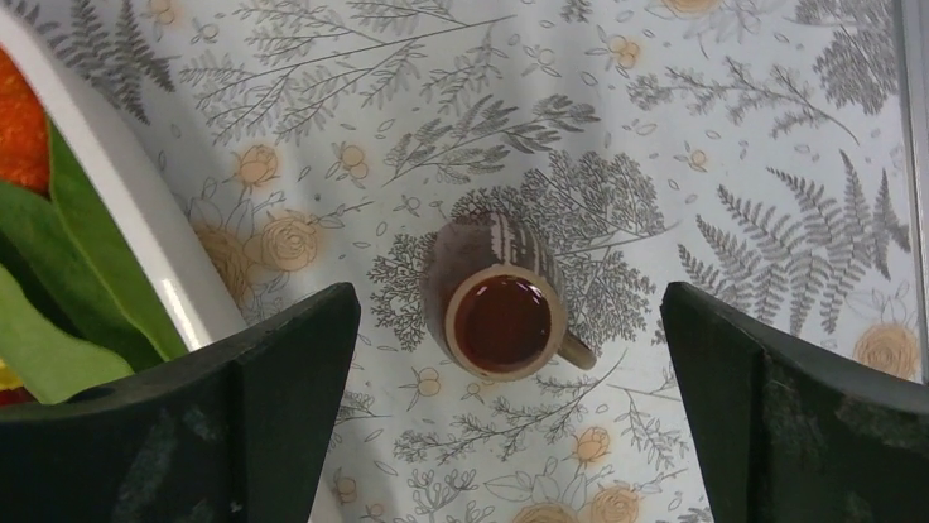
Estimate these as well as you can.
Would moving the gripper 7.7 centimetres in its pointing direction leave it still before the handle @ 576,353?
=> no
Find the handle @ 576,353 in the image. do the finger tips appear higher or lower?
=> higher
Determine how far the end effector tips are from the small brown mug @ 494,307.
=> 4.1 centimetres
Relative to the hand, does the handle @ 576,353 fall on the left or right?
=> right
